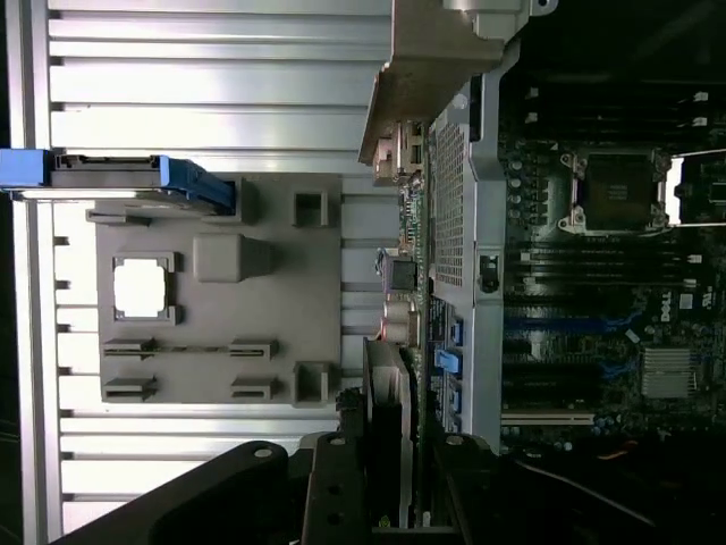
Camera distance of the gpu located at (390, 392)?
[a] 24 centimeters
[b] 7 centimeters
[c] 13 centimeters
[d] 4 centimeters
Answer:
[c] 13 centimeters
Which of the point at (611, 70) and the point at (652, 18) is at the front, depth-wise?
[a] the point at (611, 70)
[b] the point at (652, 18)
Answer:
[b] the point at (652, 18)
The point at (127, 107) is how far from the gpu located at (390, 392)?
[a] 278 centimeters
[b] 40 centimeters
[c] 145 centimeters
[d] 76 centimeters
Answer:
[b] 40 centimeters
The point at (667, 157) — depth?
[a] 86 centimeters
[b] 38 centimeters
[c] 57 centimeters
Answer:
[b] 38 centimeters
From this vantage point, how far off is the point at (327, 51)?
[a] 39 centimeters
[b] 96 centimeters
[c] 61 centimeters
[d] 25 centimeters
Answer:
[a] 39 centimeters
From the camera, how far is the point at (127, 107)?
[a] 40 centimeters
[b] 115 centimeters
[c] 68 centimeters
Answer:
[a] 40 centimeters
Need depth of the point at (55, 86) from the camera.
[a] 13 centimeters
[b] 40 centimeters
[c] 23 centimeters
[d] 8 centimeters
Answer:
[b] 40 centimeters
What depth would a depth sensor at the camera report for the point at (86, 225)?
[a] 40 centimeters
[b] 20 centimeters
[c] 28 centimeters
Answer:
[a] 40 centimeters
